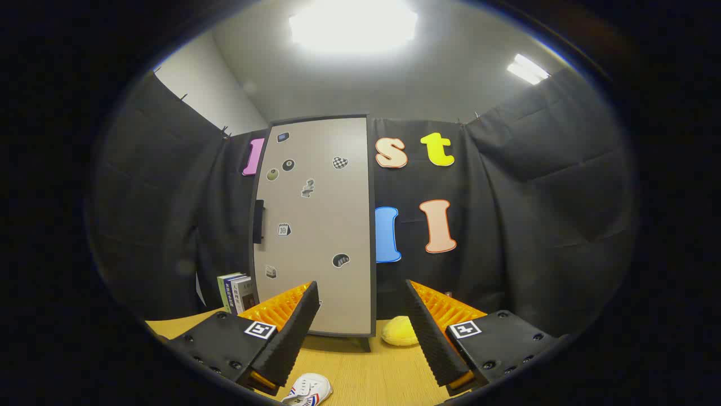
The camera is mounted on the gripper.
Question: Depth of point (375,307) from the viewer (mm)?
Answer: Approx. 454 millimeters

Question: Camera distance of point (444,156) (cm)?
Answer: Approx. 100.7 centimeters

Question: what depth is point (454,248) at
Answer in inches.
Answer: Approx. 37.5 inches

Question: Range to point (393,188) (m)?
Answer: Approx. 1.045 meters

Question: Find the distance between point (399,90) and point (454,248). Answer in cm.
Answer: Approx. 211.7 centimeters

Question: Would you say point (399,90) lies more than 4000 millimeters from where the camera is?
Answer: No

